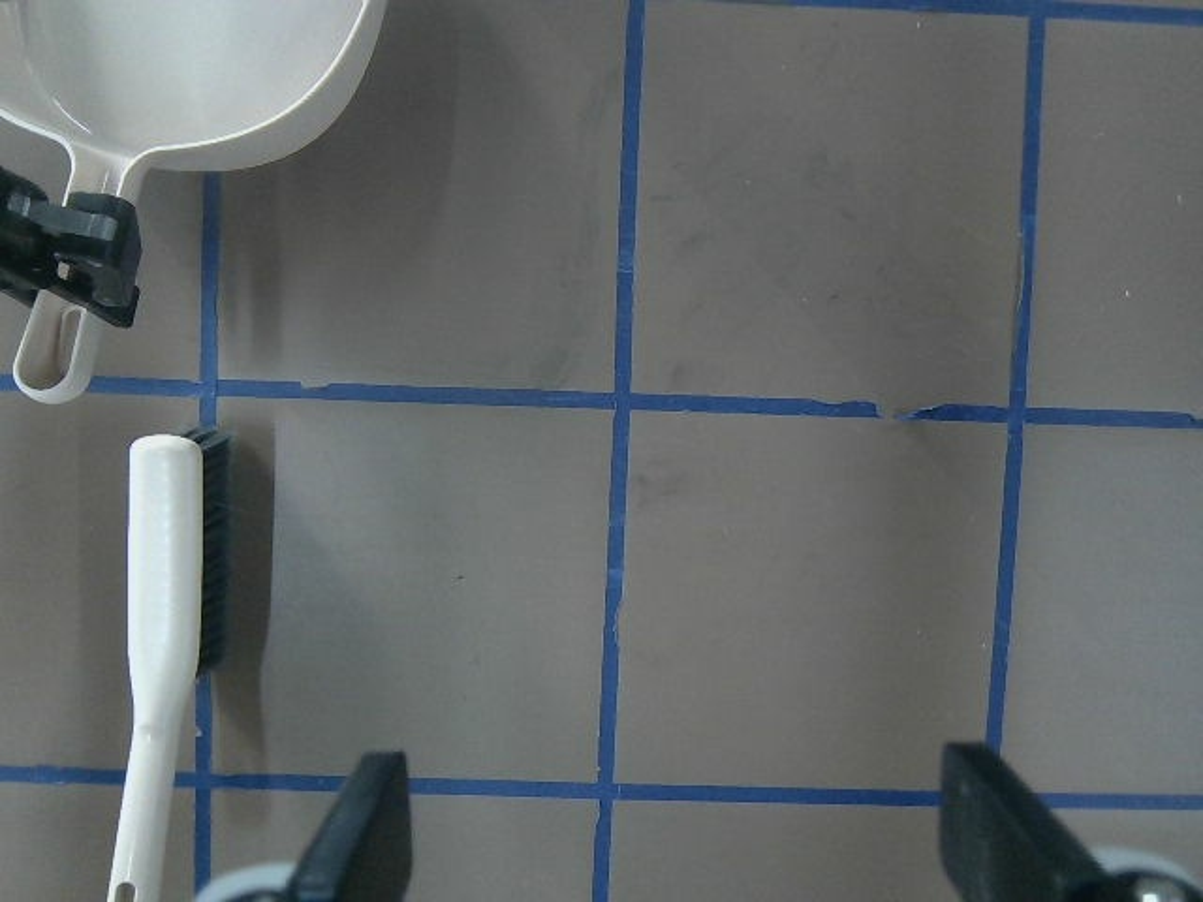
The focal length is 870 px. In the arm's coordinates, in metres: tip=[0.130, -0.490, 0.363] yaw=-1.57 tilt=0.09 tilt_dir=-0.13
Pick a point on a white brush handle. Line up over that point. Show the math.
White brush handle: at (164, 461)
Going straight down, the gripper lands at: (621, 547)
Error right in the image ≈ -0.243 m
Error up in the image ≈ 0.055 m
Image right, in the arm's axes = (cos(yaw), sin(yaw)) = (cos(-1.57), sin(-1.57)) = (0.001, -1.000)
Image up, in the arm's axes = (-sin(yaw), cos(yaw)) = (1.000, 0.001)
Move = error right · image right + error up · image up = -0.243 · (0.001, -1.000) + 0.055 · (1.000, 0.001) = (0.055, 0.243) m
New position = tip + move = (0.130, -0.490) + (0.055, 0.243) = (0.185, -0.247) m
Distance to move = √(0.055² + 0.243²) = 0.249 m
Lined up before the move (within 0.02 m)? 0.249 ≥ 0.02, so no
